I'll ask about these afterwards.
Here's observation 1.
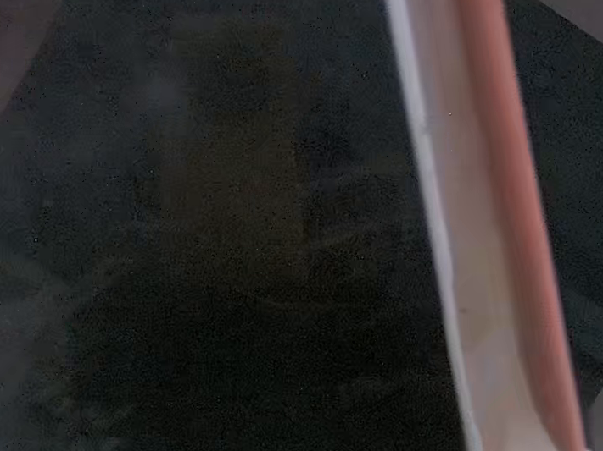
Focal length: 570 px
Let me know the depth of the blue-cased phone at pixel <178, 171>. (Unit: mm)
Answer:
73
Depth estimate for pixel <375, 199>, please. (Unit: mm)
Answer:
78
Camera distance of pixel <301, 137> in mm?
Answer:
75
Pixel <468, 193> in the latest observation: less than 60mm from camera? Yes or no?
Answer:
no
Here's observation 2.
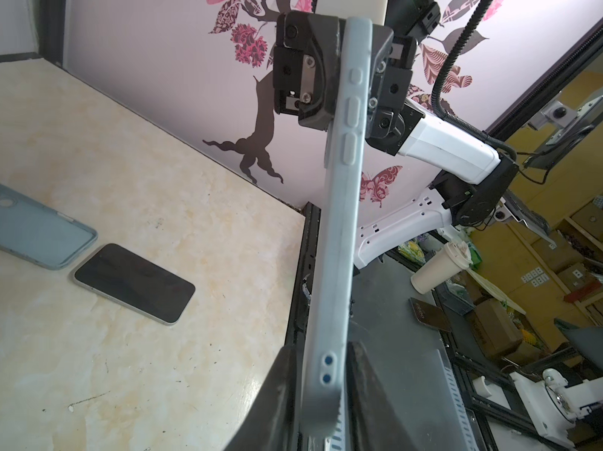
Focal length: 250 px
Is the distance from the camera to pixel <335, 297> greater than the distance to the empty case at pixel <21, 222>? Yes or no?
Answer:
no
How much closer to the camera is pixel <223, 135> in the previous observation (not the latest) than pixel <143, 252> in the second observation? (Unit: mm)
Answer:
373
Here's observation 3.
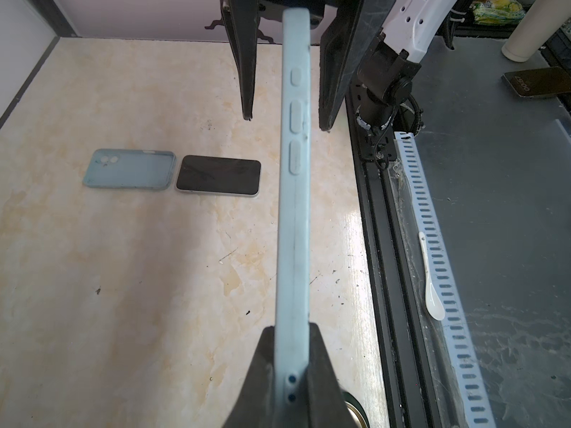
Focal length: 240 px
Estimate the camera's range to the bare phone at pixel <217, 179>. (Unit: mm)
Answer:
433
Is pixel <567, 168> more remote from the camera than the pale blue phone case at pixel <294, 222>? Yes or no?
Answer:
yes
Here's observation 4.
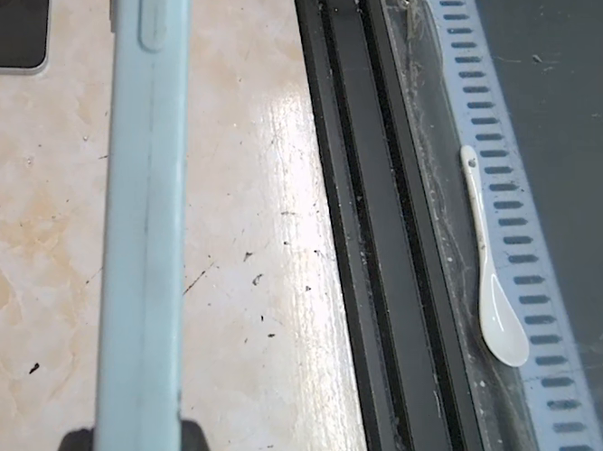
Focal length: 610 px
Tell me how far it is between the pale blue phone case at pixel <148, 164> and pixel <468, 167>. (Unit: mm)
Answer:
384
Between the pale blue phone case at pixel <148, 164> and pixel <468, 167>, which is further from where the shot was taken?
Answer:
pixel <468, 167>
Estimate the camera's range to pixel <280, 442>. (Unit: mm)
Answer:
373
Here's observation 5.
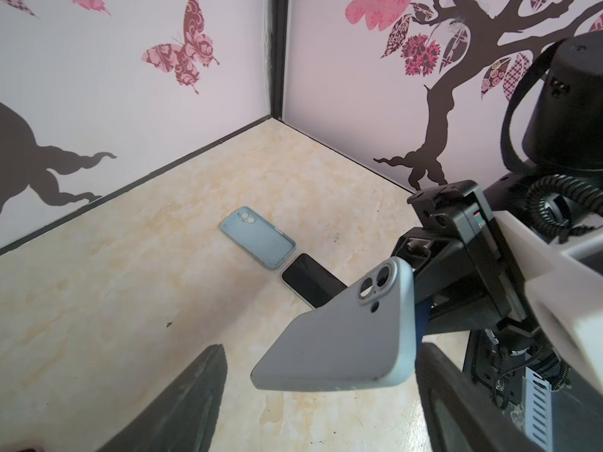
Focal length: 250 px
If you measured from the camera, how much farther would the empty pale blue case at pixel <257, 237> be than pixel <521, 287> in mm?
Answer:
369
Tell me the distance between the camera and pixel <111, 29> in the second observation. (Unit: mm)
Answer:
622
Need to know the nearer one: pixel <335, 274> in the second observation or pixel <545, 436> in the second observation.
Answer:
pixel <335, 274> in the second observation
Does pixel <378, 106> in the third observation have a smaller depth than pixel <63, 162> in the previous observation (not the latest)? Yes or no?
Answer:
no
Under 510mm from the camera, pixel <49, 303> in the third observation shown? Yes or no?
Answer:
yes
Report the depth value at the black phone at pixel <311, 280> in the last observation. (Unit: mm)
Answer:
467
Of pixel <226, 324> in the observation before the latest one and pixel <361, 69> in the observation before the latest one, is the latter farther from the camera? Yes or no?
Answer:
yes
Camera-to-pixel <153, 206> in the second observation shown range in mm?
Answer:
514
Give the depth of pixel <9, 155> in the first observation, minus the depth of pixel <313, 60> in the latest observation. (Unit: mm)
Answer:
-649
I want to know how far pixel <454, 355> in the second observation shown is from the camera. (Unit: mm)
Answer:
712
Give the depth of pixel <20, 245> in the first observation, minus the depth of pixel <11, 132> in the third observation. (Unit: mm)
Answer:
-397
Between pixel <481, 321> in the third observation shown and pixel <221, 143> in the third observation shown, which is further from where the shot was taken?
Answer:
pixel <221, 143> in the third observation shown
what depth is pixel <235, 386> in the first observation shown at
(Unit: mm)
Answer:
81
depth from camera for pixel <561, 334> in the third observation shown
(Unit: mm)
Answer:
353
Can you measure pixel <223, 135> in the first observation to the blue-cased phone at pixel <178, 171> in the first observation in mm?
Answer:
7
